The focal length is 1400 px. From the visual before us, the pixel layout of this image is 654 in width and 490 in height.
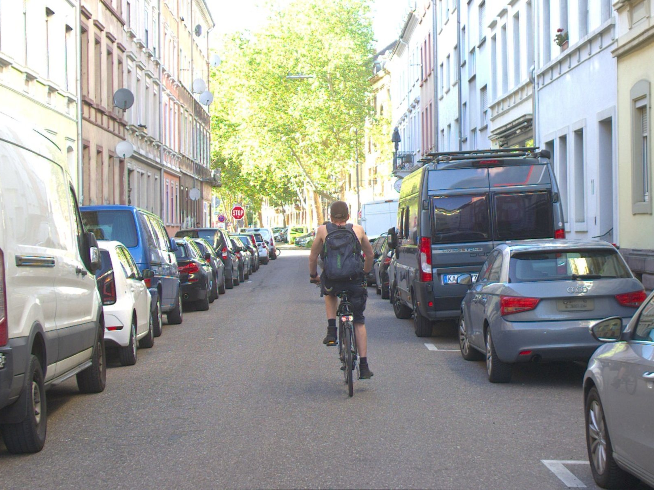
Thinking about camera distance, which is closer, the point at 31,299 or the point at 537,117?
the point at 31,299

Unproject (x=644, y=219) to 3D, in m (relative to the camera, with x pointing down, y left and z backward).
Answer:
(-0.44, -5.45, -23.97)

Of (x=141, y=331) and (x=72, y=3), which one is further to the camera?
(x=72, y=3)

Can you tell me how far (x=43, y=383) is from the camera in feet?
32.4

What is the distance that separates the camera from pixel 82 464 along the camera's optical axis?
30.8 ft

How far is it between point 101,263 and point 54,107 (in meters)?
21.1

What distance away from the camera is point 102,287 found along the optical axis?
43.7 feet

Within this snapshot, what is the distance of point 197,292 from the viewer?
27187mm

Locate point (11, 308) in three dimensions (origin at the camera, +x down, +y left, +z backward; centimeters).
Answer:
(40, 202, -899)

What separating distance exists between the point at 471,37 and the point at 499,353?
121 ft

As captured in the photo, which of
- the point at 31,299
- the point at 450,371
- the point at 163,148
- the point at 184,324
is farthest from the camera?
the point at 163,148

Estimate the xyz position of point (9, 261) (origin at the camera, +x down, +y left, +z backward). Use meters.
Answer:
(0.11, 2.05, -9.06)

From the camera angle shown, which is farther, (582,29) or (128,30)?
(128,30)

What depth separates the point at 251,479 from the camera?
8609 millimetres

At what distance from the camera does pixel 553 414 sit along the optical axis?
12.0m

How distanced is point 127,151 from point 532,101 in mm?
15256

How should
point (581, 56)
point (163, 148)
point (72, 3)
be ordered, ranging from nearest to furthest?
1. point (581, 56)
2. point (72, 3)
3. point (163, 148)

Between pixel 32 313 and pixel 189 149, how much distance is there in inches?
2317

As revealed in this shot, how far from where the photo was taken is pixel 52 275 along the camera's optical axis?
1040cm

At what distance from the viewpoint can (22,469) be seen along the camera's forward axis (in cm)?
938

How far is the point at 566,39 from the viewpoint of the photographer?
31.4 m

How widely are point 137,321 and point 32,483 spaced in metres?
7.29

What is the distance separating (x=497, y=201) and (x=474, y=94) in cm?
3180
